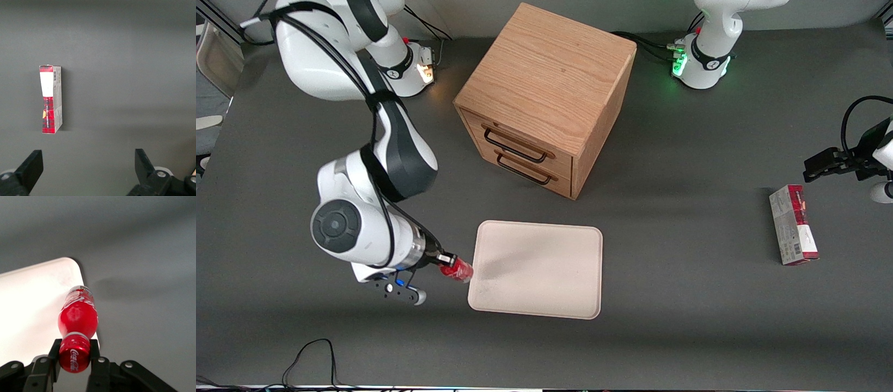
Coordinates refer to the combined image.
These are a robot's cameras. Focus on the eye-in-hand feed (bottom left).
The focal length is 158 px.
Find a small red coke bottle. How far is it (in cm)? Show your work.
Pixel: (77, 316)
Opposite edges: (59, 329), (96, 329)
Apparent size = 96 − 59 = 37 px
Real size ≈ 4.2 cm
Distance from the camera = focal length × real size / apparent size = 158 × 4.2 / 37 = 17.9 cm
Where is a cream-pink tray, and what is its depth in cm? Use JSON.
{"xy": [4, 318], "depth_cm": 40.5}
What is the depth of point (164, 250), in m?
0.352
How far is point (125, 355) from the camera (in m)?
0.414
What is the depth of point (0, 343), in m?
0.422
